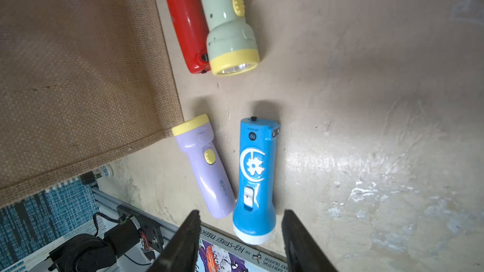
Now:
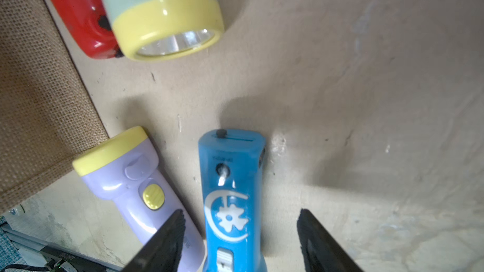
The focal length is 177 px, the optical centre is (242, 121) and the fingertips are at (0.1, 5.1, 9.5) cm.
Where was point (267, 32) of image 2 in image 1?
[283, 63]
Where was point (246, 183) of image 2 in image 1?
[265, 145]
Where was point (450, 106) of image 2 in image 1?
[384, 109]
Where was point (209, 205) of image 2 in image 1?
[243, 157]
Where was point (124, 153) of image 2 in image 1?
[199, 126]
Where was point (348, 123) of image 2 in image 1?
[328, 117]
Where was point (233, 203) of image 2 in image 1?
[256, 157]
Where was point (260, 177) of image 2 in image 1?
[275, 147]
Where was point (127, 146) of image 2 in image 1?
[200, 123]
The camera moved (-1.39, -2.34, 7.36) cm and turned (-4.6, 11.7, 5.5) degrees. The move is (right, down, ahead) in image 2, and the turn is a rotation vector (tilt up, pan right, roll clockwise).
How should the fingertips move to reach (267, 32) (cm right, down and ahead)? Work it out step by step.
Match in image 1: (283, 63)
Lens distortion: small
Corrected for the turn = (283, 63) rotated by (4.6, -11.7, -5.5) degrees = (240, 46)
Shift in x = 240 - 267 = -27 px
Pixels from centre = 240 - 242 = -2 px
Depth = (focal length * move right - pixels from centre * move ahead) / shift = (177 * (-1.39) - (-2) * 7.36) / (-27) = (-246.03 - (-14.72)) / (-27) = -231.31 / (-27) = 8.6 cm
Right of the camera ~ 1.2 cm
Down from the camera ~ -4.1 cm
From the fingertips = (right, down, depth) - fingertips = (1.2, -4.1, 8.6) - (0.1, 5.1, 9.5) = (1.1, -9.2, -0.9) cm
Between the fingers? no
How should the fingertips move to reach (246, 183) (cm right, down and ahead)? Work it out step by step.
Match in image 1: (265, 145)
Lens distortion: small
Corrected for the turn = (265, 145) rotated by (4.6, -11.7, -5.5) degrees = (230, 130)
Shift in y = 130 - 183 = -53 px
Pixels from centre = 130 - 121 = 9 px
Depth = (focal length * move down - pixels from centre * move ahead) / shift = (177 * (-2.34) - 9 * 7.36) / (-53) = (-414.18 - 66.24) / (-53) = -480.42 / (-53) = 9.1 cm
Right of the camera ~ 0.2 cm
Down from the camera ~ 2.9 cm
From the fingertips = (right, down, depth) - fingertips = (0.2, 2.9, 9.1) - (0.1, 5.1, 9.5) = (0.1, -2.2, -0.4) cm
Between the fingers? no
